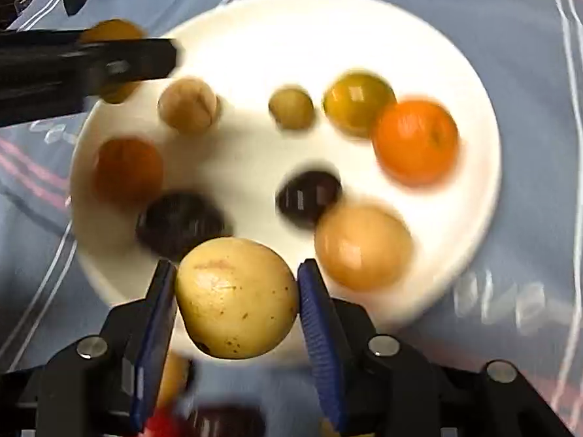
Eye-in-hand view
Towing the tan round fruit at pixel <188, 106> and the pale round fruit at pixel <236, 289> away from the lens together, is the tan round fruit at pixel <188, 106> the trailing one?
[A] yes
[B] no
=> B
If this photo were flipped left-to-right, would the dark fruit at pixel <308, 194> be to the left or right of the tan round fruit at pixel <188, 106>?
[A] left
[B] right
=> A
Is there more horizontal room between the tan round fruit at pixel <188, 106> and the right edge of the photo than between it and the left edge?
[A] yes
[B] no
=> A
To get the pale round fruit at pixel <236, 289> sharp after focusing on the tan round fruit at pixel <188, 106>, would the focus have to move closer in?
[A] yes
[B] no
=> A
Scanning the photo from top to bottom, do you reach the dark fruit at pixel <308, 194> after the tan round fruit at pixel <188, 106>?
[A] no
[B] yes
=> B
